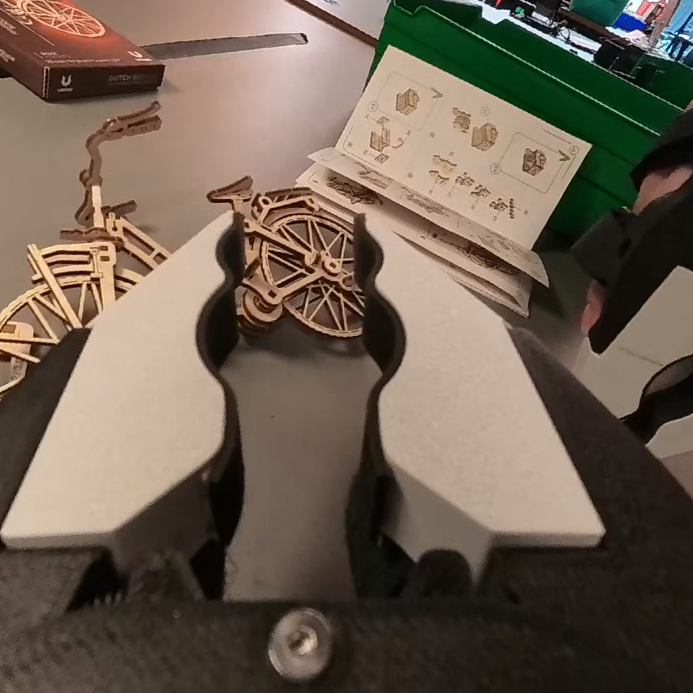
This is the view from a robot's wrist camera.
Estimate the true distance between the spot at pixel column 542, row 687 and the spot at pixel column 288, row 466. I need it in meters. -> 0.149 meters
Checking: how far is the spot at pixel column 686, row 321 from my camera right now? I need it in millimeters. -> 187 millimeters
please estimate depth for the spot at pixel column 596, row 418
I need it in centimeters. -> 8.3 centimeters
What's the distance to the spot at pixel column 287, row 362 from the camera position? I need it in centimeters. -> 23.0 centimeters
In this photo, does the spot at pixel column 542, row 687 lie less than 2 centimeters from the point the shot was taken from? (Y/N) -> N
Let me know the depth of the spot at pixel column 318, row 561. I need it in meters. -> 0.180 meters
